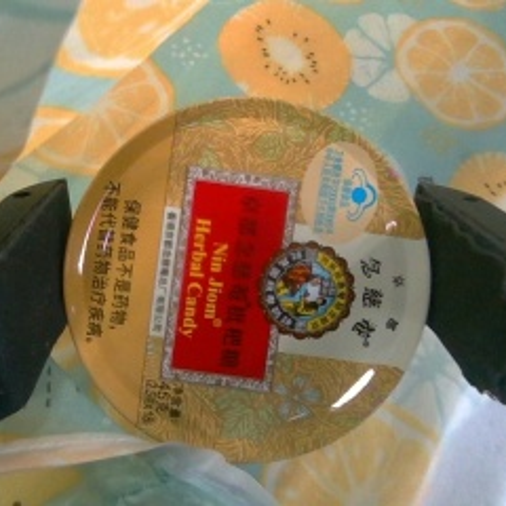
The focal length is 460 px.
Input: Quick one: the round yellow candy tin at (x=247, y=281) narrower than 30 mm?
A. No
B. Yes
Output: A
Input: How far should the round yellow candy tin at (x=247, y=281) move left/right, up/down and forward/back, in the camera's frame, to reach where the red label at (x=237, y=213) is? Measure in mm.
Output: 2 mm to the left; 12 mm up; 0 mm forward
